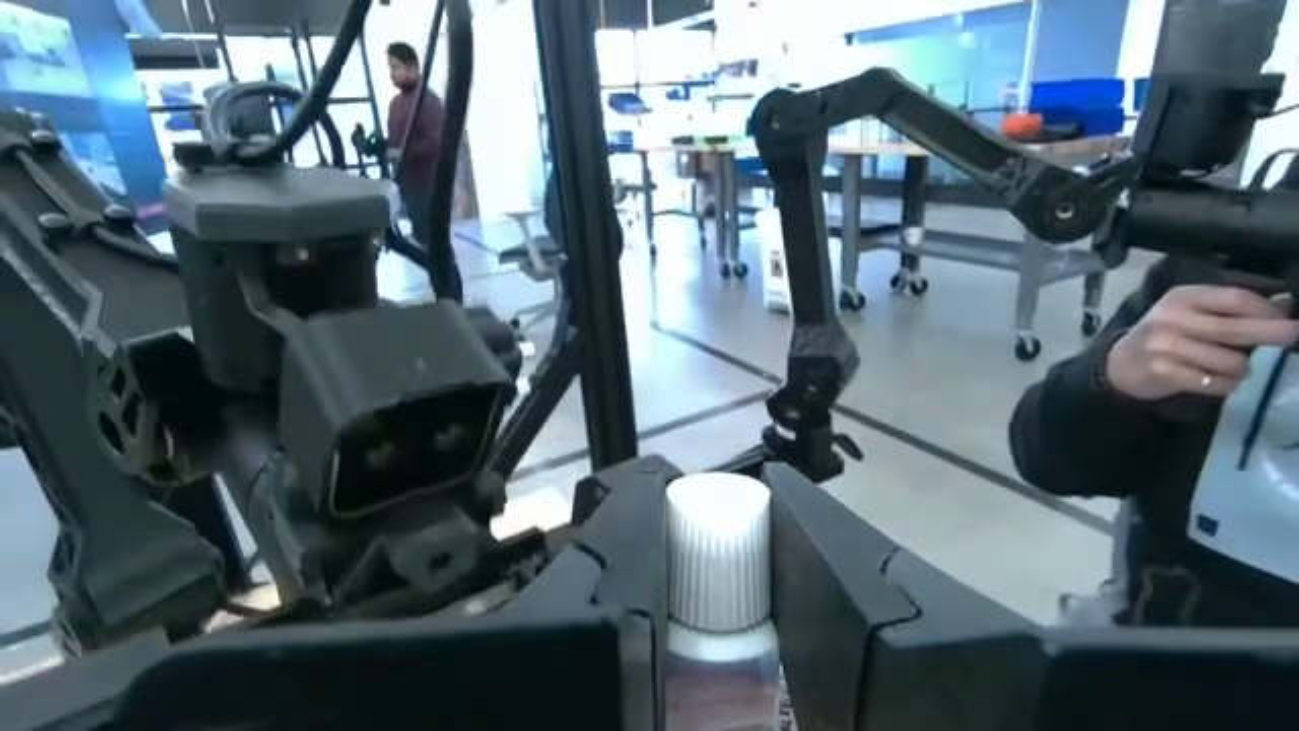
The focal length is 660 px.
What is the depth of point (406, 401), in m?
0.160
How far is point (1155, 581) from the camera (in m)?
0.656
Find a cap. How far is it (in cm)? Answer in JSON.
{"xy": [719, 500], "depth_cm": 9.5}
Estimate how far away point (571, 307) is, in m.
0.530
